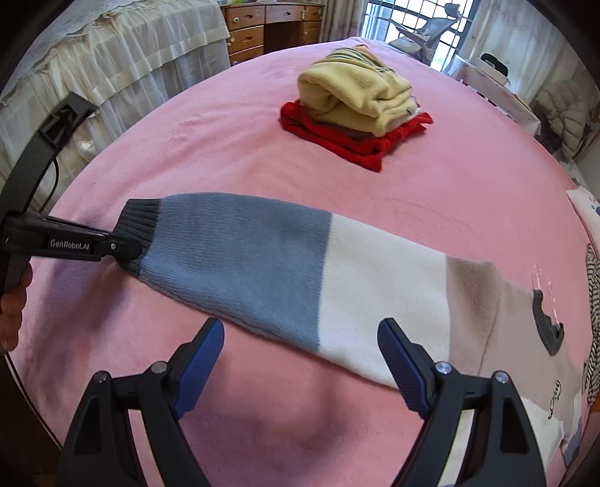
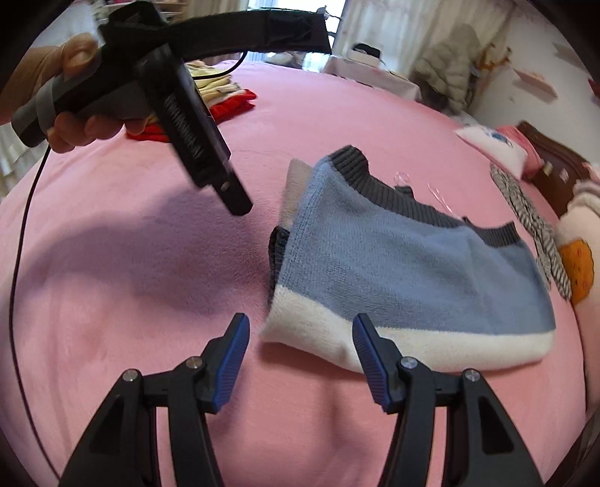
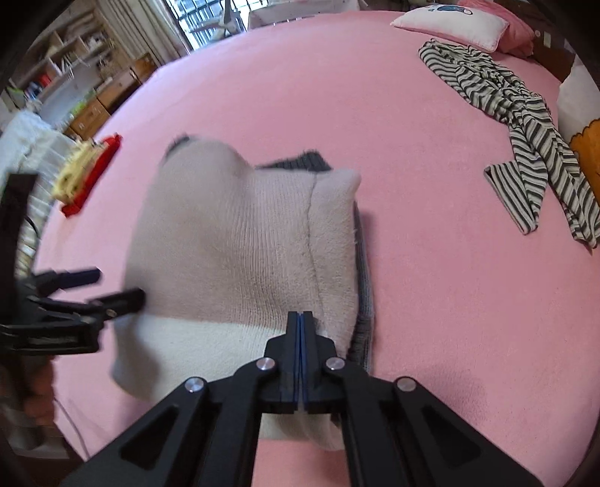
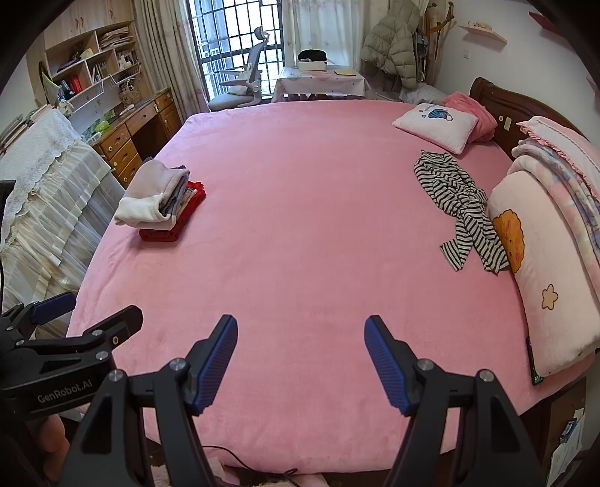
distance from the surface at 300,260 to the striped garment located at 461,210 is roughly 58.3 cm
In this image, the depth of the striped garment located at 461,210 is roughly 64.0 cm.
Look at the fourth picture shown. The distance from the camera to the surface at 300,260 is 58.8 cm.
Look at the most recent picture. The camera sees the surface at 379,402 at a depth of 39.0 cm.
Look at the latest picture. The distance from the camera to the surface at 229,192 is 74.6 cm.
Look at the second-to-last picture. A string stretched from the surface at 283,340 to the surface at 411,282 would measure 12.9 cm.
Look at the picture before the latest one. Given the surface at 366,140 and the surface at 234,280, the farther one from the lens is the surface at 366,140.
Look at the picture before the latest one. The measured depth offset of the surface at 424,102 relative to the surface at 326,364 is 17.6 cm.
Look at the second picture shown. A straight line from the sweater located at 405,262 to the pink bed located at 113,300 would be 25.9 cm long.
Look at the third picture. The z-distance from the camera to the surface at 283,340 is 10.0 cm.
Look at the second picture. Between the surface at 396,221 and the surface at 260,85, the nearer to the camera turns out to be the surface at 396,221.
